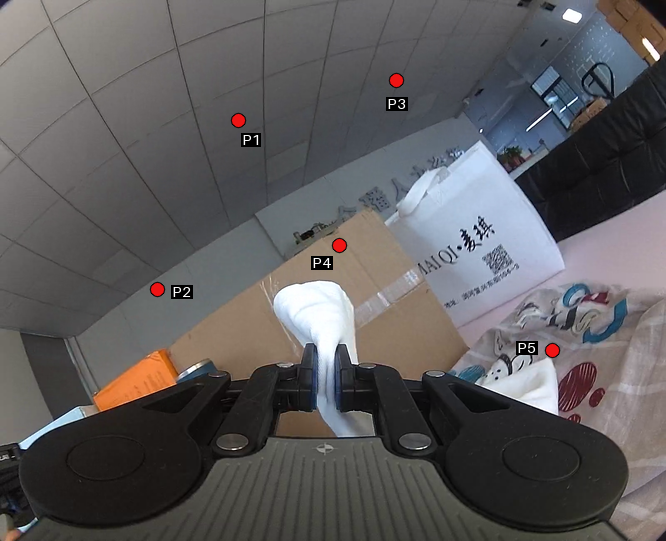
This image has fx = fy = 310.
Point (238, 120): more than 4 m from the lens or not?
no

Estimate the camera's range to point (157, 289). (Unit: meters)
Roughly 3.82 m from the viewpoint.

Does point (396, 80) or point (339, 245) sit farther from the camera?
It would be point (396, 80).

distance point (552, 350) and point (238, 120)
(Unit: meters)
approx 2.68 m

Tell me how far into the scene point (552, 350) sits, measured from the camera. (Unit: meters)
Somewhere near 0.23 m.

